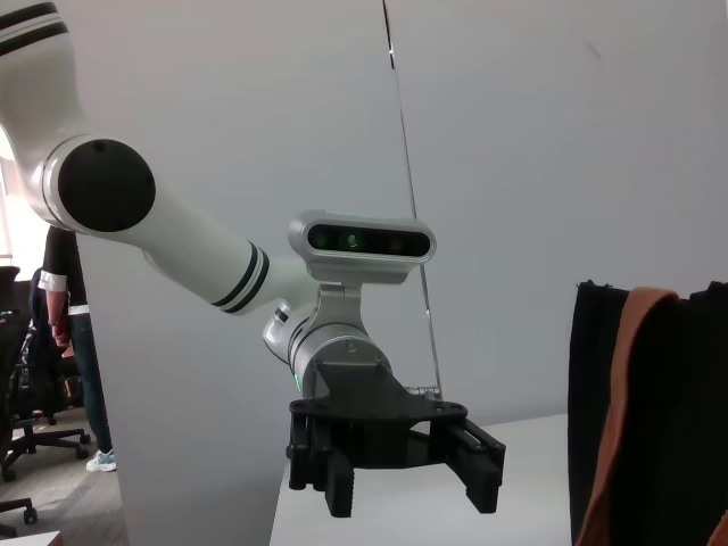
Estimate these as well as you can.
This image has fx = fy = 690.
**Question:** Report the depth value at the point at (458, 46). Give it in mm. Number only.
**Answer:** 815

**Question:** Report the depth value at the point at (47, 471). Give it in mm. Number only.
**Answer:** 3380

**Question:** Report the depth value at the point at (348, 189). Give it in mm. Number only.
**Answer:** 816

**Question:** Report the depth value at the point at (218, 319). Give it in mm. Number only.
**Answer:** 814

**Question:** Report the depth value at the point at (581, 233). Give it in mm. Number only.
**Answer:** 836

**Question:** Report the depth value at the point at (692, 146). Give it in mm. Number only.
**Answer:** 836

